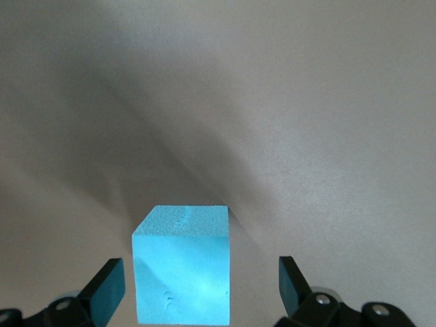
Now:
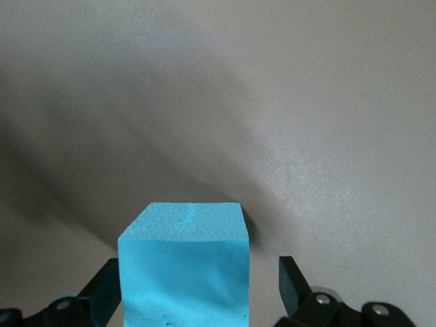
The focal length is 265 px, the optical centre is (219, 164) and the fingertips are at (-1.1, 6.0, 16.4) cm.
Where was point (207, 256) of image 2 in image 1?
[197, 249]
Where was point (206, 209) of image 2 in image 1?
[200, 211]
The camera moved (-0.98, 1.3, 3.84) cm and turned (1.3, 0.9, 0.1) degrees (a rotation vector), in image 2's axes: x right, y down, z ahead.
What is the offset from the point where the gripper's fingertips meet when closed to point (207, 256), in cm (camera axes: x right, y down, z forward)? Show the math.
In image 1: (197, 249)
Lens distortion: small
Corrected for the turn = (197, 249) rotated by (-1.3, -0.9, -0.1) degrees = (193, 256)
Disparity in x = 193 - 207 = -14 px
Pixels from centre = 193 - 219 = -26 px
Depth = (focal length · move right - pixels from centre · move ahead) / disparity = (265 · (-0.98) - (-26) · 3.84) / (-14) = (-259.7 - (-99.84)) / (-14) = -159.86 / (-14) = 11.4 cm
Right of the camera = (x - centre x) · depth / focal length = (207 - 219) · 11.4 / 265 = -0.5 cm
Down from the camera = (y - centre y) · depth / focal length = (256 - 164) · 11.4 / 265 = 4.0 cm
From the fingertips = (right, down, depth) - fingertips = (-0.5, 4.0, 11.4) - (-1.1, 6.0, 16.4) = (0.6, -2.0, -5.0) cm
Between the fingers? no
